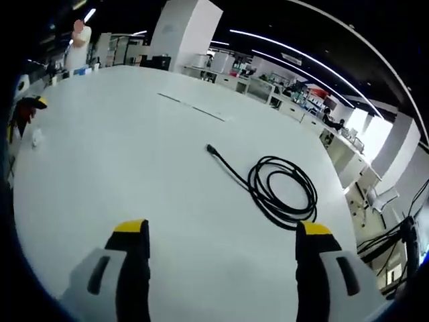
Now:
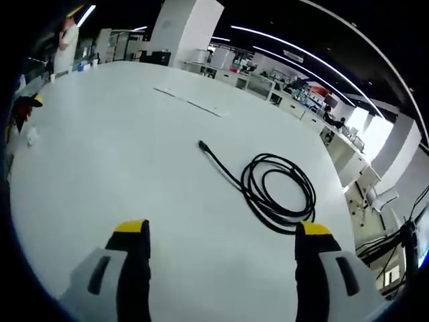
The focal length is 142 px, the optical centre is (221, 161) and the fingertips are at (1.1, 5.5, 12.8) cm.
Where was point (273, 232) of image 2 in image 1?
[278, 228]
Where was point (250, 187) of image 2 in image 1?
[257, 187]
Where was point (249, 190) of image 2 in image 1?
[256, 189]
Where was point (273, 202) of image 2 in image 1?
[278, 201]
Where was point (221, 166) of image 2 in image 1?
[229, 168]
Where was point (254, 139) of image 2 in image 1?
[257, 143]
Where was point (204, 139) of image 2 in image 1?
[211, 143]
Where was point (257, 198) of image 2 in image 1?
[264, 197]
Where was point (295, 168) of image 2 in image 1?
[297, 169]
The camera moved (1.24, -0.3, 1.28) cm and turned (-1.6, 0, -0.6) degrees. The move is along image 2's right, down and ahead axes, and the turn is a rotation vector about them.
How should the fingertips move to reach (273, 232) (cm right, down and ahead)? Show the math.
Match in image 1: (278, 228)
Lens distortion: too large to triangulate
Estimated depth ≈ 16.3 cm
Right of the camera ≈ 6.9 cm
Down from the camera ≈ 9.4 cm
From the fingertips = (right, down, depth) - fingertips = (6.9, 9.4, 16.3) - (1.1, 5.5, 12.8) = (5.8, 3.9, 3.5) cm
Would the fingertips close on that exact spot? no
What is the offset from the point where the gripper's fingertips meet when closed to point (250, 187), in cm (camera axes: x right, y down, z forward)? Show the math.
Match in image 1: (257, 187)
Lens distortion: small
With the camera's turn undone = (257, 187) rotated by (1.6, 0, 0.6) degrees = (257, 183)
Parallax in x = 257 - 250 = 7 px, too small to triangulate
Estimated depth ≈ 20.9 cm
Right of the camera ≈ 4.4 cm
Down from the camera ≈ 3.9 cm
From the fingertips = (right, down, depth) - fingertips = (4.4, 3.9, 20.9) - (1.1, 5.5, 12.8) = (3.3, -1.6, 8.1) cm
Would the fingertips close on that exact spot? no
